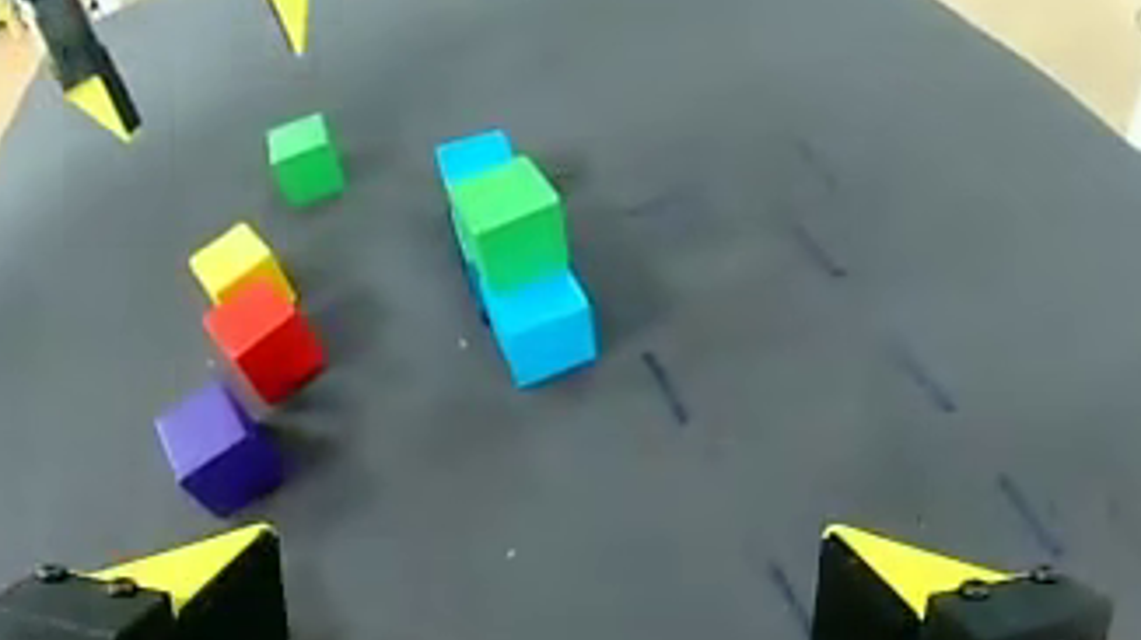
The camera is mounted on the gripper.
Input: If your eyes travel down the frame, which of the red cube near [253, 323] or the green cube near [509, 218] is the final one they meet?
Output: the red cube
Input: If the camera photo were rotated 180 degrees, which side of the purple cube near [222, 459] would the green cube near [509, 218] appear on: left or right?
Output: left
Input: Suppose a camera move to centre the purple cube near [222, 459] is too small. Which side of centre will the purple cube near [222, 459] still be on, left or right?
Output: left
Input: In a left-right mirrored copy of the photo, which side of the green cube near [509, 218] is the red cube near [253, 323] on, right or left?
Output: right
